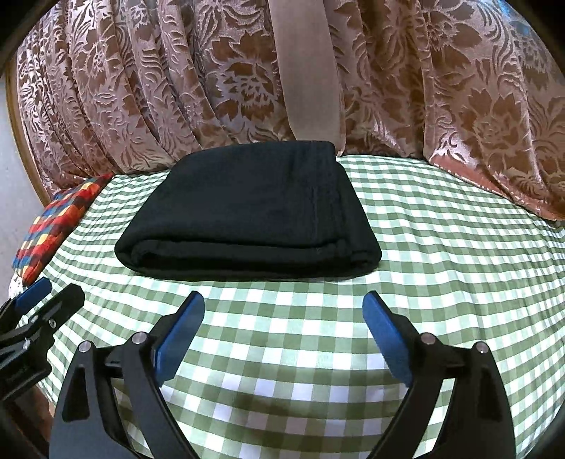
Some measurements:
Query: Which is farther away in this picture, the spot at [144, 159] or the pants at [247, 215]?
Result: spot at [144, 159]
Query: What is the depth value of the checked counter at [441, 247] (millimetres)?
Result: 218
